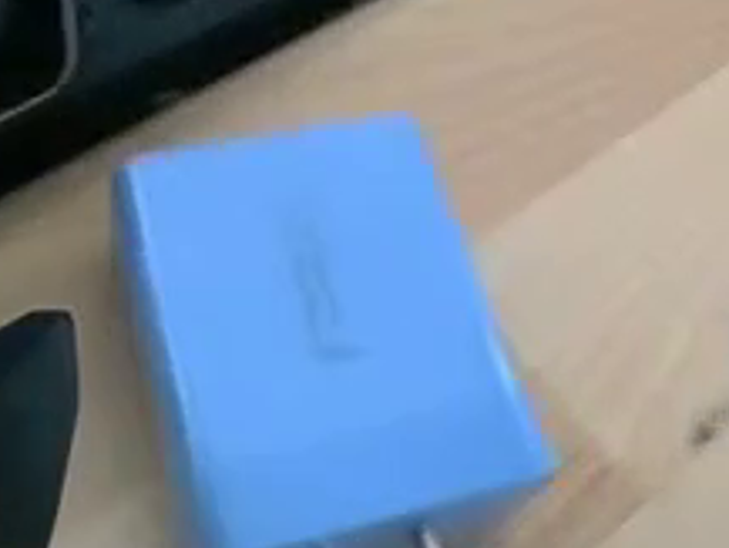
Prompt: Is the pale-blue charger at (327, 337) less than 2 in away from where the picture was taken? True or false?
Response: False

Prompt: Which has the larger depth value, the surface at (283, 79) or the surface at (374, 267)?
Response: The surface at (283, 79).

Prompt: How far away does the surface at (713, 21) sit from the point where this was shot in inches?
Response: The depth is 8.5 in.

Prompt: Is the surface at (539, 28) at less than 5 in from the camera? True or false?
Response: False

Prompt: What distance separates the surface at (317, 428) from the camera in inches?
Response: Approximately 5.3 in.

Prompt: What's the length of the vector from the surface at (539, 28) to the pale-blue charger at (327, 337) in inches?
Response: 3.7 in

Prompt: Estimate the distance that separates the surface at (317, 428) and the surface at (374, 267). Report lengths in inches.
Response: 0.9 in

